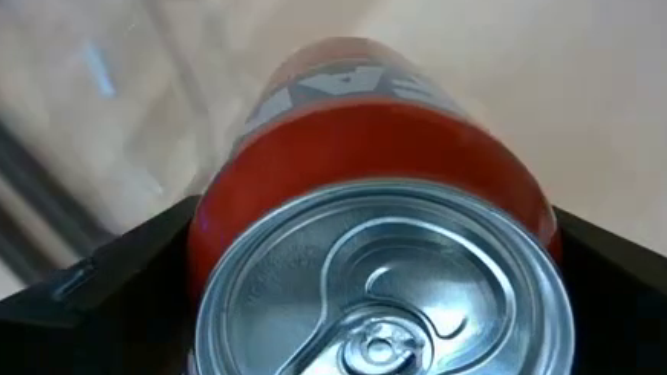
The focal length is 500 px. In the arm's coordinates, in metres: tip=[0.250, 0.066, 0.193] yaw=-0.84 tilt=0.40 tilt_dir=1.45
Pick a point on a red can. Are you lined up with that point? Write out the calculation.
Red can: at (352, 120)
Where the gripper would land: (343, 220)
Offset right in the image ≈ 0.007 m
Offset up in the image ≈ 0.022 m
Image right, in the arm's axes = (cos(yaw), sin(yaw)) = (cos(-0.84), sin(-0.84)) = (0.667, -0.745)
Image up, in the arm's axes = (-sin(yaw), cos(yaw)) = (0.745, 0.667)
Move = offset right * image right + offset up * image up = 0.007 * (0.667, -0.745) + 0.022 * (0.745, 0.667) = (0.021, 0.009) m
Target = tip + move = (0.250, 0.066) + (0.021, 0.009) = (0.271, 0.075) m
Length of the move = sqrt(0.021^2 + 0.009^2) = 0.023 m
Lined up (within 0.02 m)? 0.023 >= 0.02, so no
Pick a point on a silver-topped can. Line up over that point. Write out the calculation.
Silver-topped can: at (383, 299)
Where the gripper would land: (343, 220)
Offset right in the image ≈ 0.012 m
Offset up in the image ≈ -0.006 m
Image right, in the arm's axes = (cos(yaw), sin(yaw)) = (cos(-0.84), sin(-0.84)) = (0.667, -0.745)
Image up, in the arm's axes = (-sin(yaw), cos(yaw)) = (0.745, 0.667)
Move = offset right * image right + offset up * image up = 0.012 * (0.667, -0.745) + (-0.006) * (0.745, 0.667) = (0.004, -0.013) m
Target = tip + move = (0.250, 0.066) + (0.004, -0.013) = (0.254, 0.053) m
Length of the move = sqrt(0.004^2 + (-0.013)^2) = 0.014 m
Lined up before the move (within 0.02 m)? 0.014 < 0.02, so yes
